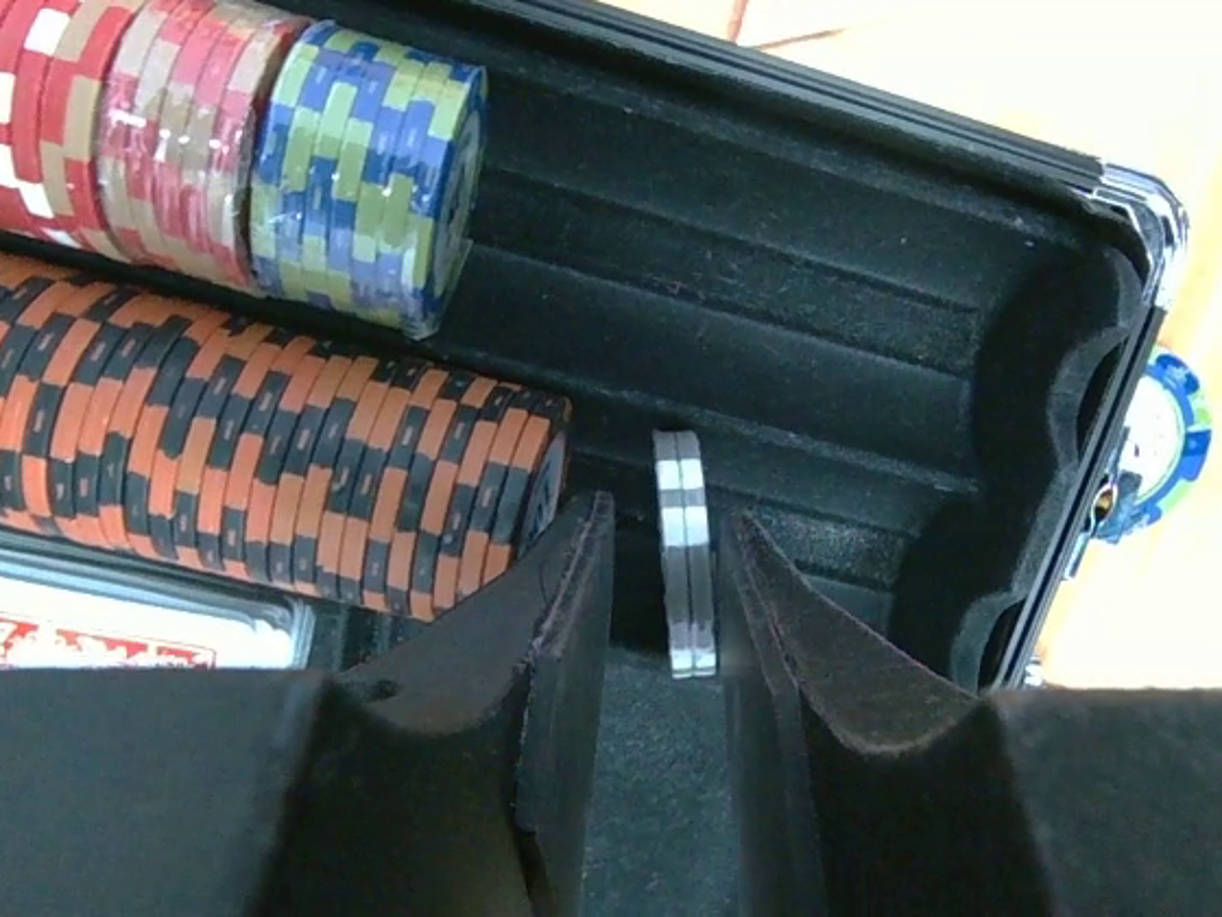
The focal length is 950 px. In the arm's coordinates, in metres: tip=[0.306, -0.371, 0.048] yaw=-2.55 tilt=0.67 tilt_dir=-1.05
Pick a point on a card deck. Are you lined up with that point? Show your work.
Card deck: at (55, 634)
Spot straight below the gripper: (662, 519)
Offset right in the picture ≈ -0.098 m
Offset up in the picture ≈ -0.020 m
Picture right, in the arm's axes = (cos(yaw), sin(yaw)) = (cos(-2.55), sin(-2.55)) = (-0.830, -0.558)
Picture up, in the arm's axes = (-sin(yaw), cos(yaw)) = (0.558, -0.830)
Move = offset right × picture right + offset up × picture up = -0.098 × (-0.830, -0.558) + (-0.020) × (0.558, -0.830) = (0.070, 0.071) m
New position = tip + move = (0.306, -0.371) + (0.070, 0.071) = (0.376, -0.300) m
Length of the move = √(0.070² + 0.071²) = 0.100 m
Lined up (within 0.02 m)? 0.100 ≥ 0.02, so no
